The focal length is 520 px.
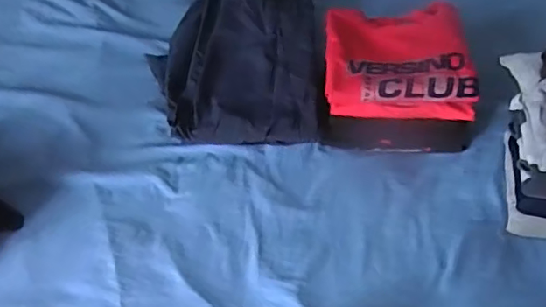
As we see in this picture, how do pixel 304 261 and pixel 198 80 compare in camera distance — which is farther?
pixel 198 80

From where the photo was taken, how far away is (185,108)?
3.323 feet

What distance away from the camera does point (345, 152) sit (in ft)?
3.266

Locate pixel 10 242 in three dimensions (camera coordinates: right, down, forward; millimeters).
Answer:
(-433, 148, 845)

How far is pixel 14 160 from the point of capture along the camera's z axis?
38.05 inches

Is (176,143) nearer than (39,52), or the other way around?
(176,143)

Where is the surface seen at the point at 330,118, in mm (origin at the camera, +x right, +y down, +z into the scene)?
(107, -65, 976)

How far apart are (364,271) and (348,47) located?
0.447 m

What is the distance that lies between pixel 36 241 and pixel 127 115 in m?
0.322

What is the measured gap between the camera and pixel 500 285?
2.669 ft

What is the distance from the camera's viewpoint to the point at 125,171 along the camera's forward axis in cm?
97.5

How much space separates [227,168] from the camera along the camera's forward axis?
96.3cm

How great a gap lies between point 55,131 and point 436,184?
744 millimetres

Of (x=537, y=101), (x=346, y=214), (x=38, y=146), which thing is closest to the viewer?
(x=537, y=101)

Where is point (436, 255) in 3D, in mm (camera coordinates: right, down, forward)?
(267, 168, 851)

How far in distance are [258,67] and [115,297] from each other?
1.717ft

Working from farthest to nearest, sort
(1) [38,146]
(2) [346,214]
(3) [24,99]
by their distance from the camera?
(3) [24,99]
(1) [38,146]
(2) [346,214]

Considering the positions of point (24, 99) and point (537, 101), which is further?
point (24, 99)

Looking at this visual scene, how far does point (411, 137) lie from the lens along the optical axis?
0.989 meters

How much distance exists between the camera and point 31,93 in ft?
3.656

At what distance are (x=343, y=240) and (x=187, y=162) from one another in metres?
0.323

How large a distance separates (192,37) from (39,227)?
49.8cm

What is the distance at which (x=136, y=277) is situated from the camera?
2.696ft
